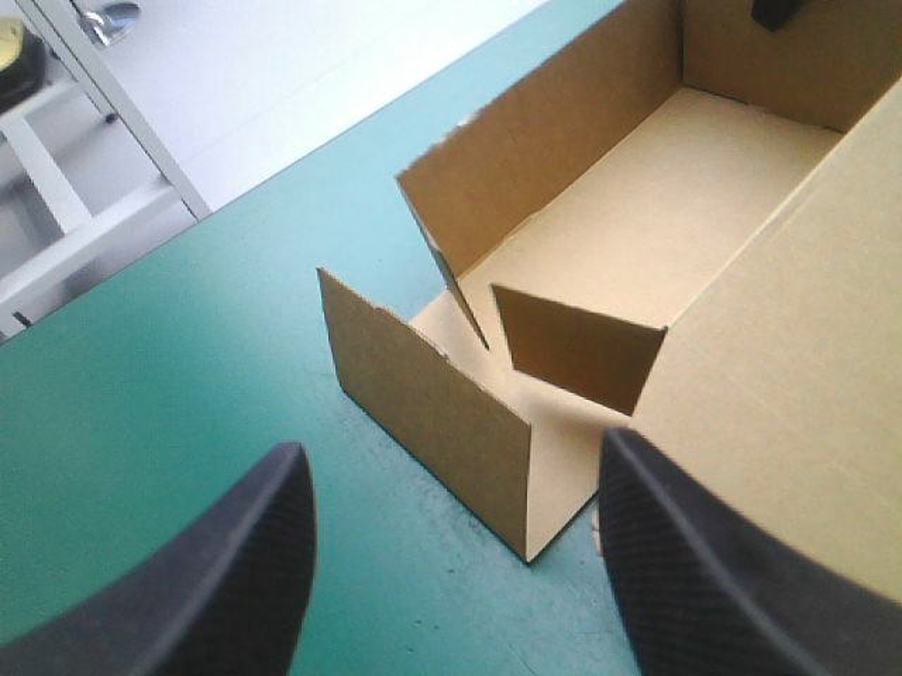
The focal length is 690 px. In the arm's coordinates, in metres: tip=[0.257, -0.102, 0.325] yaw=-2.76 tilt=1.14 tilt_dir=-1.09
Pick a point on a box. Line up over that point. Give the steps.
Box: pixel (606, 190)
Where the gripper would land: below the image
Gap right in the image ≈ 0.076 m
Gap up in the image ≈ 0.366 m
Image right, in the arm's axes = (cos(yaw), sin(yaw)) = (cos(-2.76), sin(-2.76)) = (-0.928, -0.372)
Image up, in the arm's axes = (-sin(yaw), cos(yaw)) = (0.372, -0.928)
Move = gap right · image right + gap up · image up = 0.076 · (-0.928, -0.372) + 0.366 · (0.372, -0.928) = (0.066, -0.368) m
New position = tip + move = (0.257, -0.102) + (0.066, -0.368) = (0.323, -0.470) m
Length of the move = √(0.066² + (-0.368)²) = 0.374 m
Lined up before the move (within 0.02 m)? 0.374 ≥ 0.02, so no
